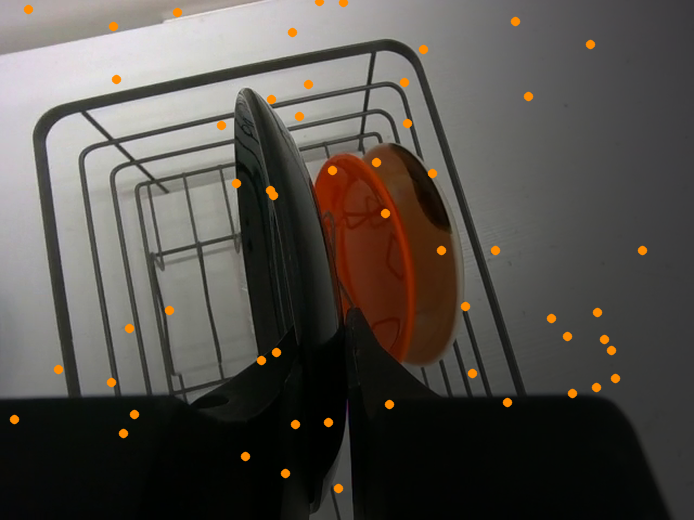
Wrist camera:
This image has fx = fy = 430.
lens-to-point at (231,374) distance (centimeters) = 35
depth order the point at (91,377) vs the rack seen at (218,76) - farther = point at (91,377)
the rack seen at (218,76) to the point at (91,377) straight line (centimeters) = 26
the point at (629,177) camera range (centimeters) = 39
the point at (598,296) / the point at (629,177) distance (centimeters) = 12
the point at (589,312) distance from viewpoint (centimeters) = 37
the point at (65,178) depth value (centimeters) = 37
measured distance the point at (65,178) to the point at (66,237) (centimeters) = 5
